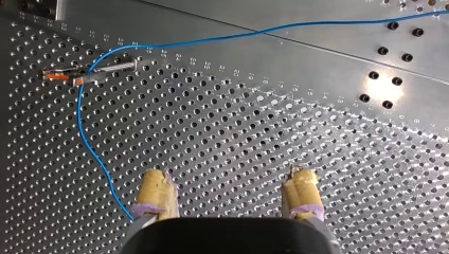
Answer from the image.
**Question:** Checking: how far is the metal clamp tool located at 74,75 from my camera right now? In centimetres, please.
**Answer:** 28.2 cm

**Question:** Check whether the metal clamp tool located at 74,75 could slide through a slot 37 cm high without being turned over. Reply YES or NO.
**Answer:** YES

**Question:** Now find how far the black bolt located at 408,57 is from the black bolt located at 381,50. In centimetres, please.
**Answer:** 3.4 cm

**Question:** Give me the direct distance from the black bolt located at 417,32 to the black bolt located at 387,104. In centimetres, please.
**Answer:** 9.0 cm

